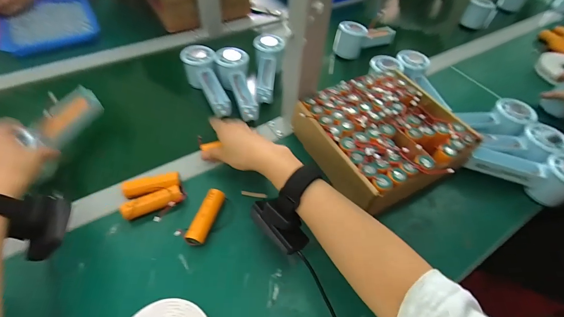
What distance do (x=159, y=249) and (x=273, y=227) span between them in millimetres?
153

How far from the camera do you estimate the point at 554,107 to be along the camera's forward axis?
0.521 meters

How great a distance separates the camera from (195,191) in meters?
0.395

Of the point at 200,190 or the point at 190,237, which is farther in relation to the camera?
the point at 200,190

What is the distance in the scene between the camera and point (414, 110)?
1.359 feet

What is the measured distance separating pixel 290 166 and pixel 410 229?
0.684 feet

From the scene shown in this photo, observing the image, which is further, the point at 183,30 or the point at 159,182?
the point at 183,30

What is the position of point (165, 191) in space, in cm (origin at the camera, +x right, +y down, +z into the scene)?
(-15.1, 4.3, 36.5)

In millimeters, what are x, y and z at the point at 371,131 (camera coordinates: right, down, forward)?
(121, -37, 382)

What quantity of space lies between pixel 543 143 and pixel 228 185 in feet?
1.527

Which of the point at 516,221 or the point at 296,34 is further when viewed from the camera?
the point at 516,221

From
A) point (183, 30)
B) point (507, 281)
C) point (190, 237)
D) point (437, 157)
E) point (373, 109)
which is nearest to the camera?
point (190, 237)

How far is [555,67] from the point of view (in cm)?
61.5

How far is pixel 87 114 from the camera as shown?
41.4 cm

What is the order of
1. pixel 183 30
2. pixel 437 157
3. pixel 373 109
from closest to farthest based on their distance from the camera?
pixel 437 157 → pixel 373 109 → pixel 183 30

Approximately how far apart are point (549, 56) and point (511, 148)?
1.323 feet

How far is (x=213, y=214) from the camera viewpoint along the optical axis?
362mm

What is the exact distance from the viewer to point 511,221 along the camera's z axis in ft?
1.305

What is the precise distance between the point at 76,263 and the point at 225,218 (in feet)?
0.569

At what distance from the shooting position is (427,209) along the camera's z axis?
40.7 cm

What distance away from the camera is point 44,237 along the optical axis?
10.75 inches

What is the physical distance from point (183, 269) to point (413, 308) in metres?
0.247

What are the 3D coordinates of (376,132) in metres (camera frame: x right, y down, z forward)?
(0.127, -0.035, 0.379)
